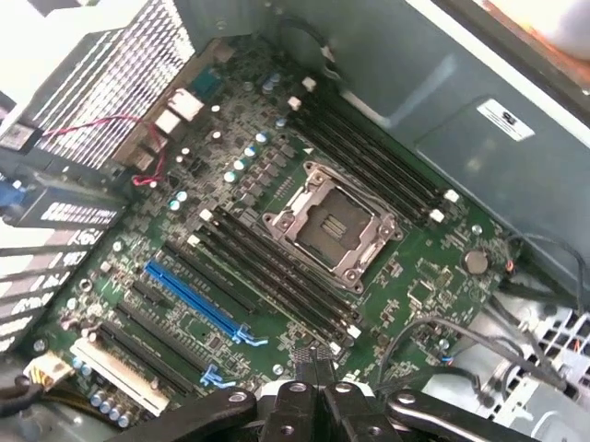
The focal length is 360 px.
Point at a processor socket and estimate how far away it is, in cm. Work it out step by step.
Location: (333, 225)
Edges: (294, 196), (375, 256)
Size in pixels = sqrt((375 - 294)^2 + (256 - 196)^2) = 101 px
Actual size: about 8.4 cm
Depth = focal length * actual size / size in pixels = 360 * 8.4 / 101 = 29.9 cm
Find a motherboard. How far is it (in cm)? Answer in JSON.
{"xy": [293, 230], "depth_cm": 29.7}
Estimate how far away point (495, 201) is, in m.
0.291
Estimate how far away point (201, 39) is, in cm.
26.1
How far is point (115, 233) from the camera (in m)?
0.299
